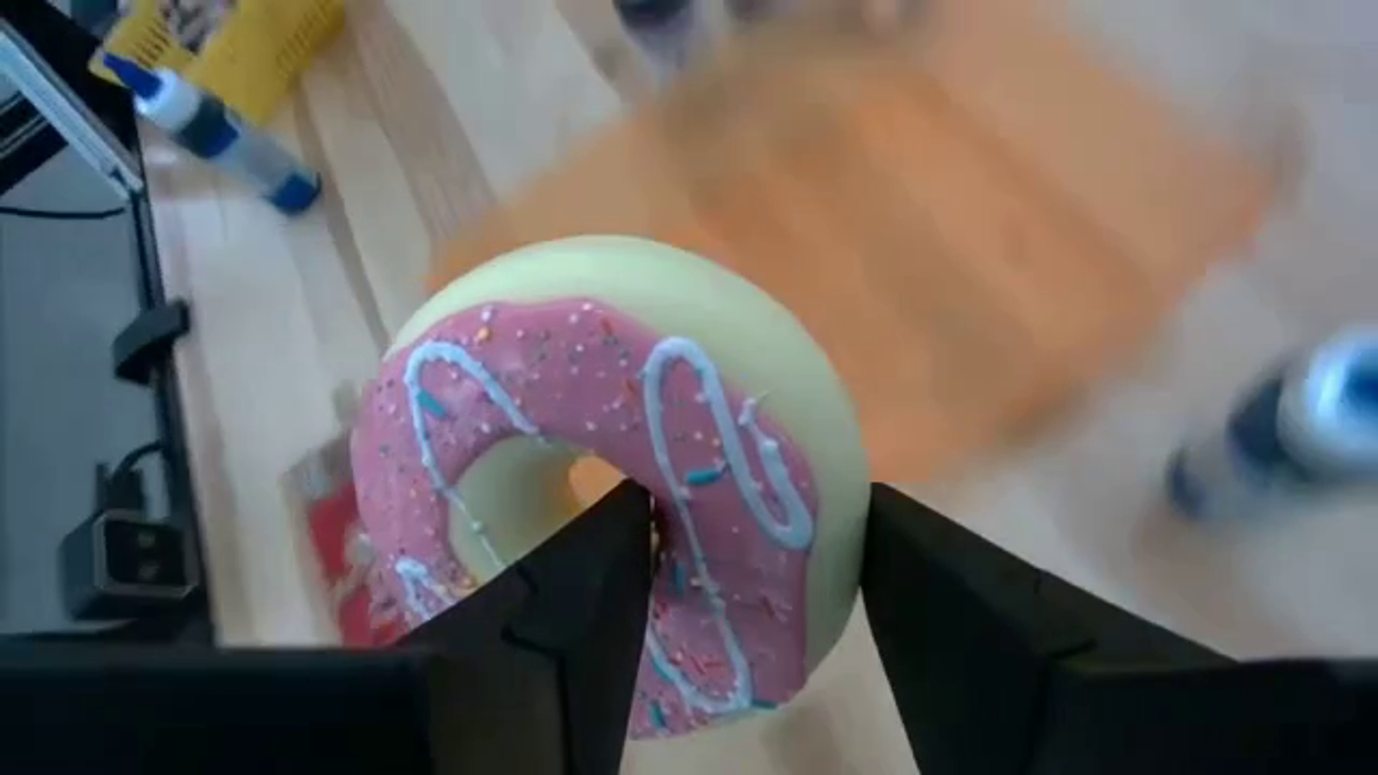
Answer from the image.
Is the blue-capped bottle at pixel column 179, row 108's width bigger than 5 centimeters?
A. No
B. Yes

A.

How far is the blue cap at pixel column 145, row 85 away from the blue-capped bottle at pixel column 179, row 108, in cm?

1.7 centimeters

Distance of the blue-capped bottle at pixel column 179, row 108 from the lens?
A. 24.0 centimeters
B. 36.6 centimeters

B.

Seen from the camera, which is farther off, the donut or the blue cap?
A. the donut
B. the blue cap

B.

